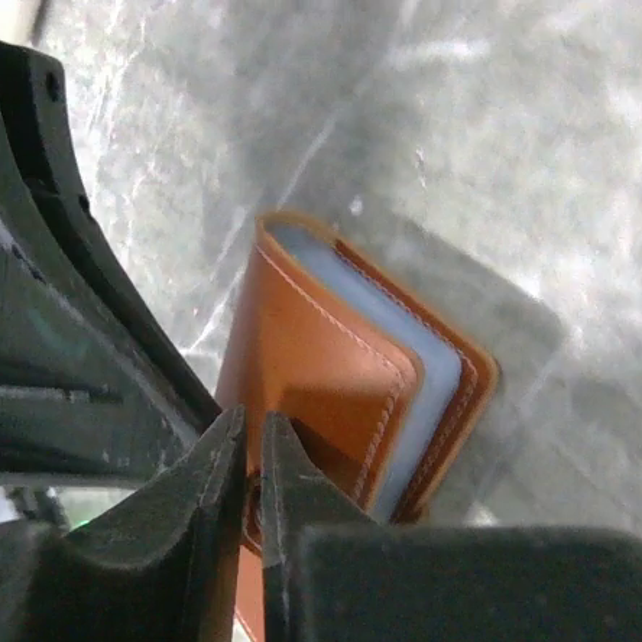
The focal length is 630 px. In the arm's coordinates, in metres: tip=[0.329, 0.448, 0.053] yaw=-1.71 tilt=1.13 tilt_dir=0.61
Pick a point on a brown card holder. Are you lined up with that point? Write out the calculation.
Brown card holder: pixel (314, 367)
Spot straight below the gripper: (362, 403)
Offset right in the picture ≈ 0.015 m, after correcting for the viewing angle (in raw pixels, the point is left of the landing spot)
Offset up in the picture ≈ 0.015 m
Picture right, in the arm's axes = (cos(yaw), sin(yaw)) = (cos(-1.71), sin(-1.71)) = (-0.139, -0.990)
Picture up, in the arm's axes = (-sin(yaw), cos(yaw)) = (0.990, -0.139)
Move = offset right × picture right + offset up × picture up = 0.015 × (-0.139, -0.990) + 0.015 × (0.990, -0.139) = (0.013, -0.017) m
New position = tip + move = (0.329, 0.448) + (0.013, -0.017) = (0.342, 0.431) m
Distance to move = √(0.013² + (-0.017)²) = 0.021 m
Lined up (within 0.02 m)? 0.021 ≥ 0.02, so no
